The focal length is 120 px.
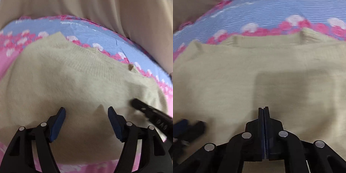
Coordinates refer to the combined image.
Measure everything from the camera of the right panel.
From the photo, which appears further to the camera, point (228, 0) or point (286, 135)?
point (228, 0)

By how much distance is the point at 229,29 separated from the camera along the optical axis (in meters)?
0.278

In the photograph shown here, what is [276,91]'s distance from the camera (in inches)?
6.23

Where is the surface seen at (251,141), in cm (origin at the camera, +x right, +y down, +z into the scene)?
(-0.5, 4.0, 7.8)

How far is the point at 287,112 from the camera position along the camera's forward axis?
0.143 metres

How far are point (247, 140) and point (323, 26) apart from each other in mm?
237

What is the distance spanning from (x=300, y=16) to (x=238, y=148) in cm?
27.0

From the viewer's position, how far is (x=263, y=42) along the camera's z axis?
0.201 metres

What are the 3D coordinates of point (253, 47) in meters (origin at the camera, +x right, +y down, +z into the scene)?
(-0.011, -0.069, 0.203)

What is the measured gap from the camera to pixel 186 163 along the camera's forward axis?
5.0cm

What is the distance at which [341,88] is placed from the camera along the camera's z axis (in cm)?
12.8

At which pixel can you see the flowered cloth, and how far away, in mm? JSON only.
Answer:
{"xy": [279, 9], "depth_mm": 249}

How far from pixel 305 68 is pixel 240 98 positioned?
0.104 m

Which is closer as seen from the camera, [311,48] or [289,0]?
[311,48]

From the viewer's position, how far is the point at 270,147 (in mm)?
74

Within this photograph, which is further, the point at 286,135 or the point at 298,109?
the point at 298,109

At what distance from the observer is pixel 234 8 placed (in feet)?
1.026

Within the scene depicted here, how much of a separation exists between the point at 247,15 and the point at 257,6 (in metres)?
0.045
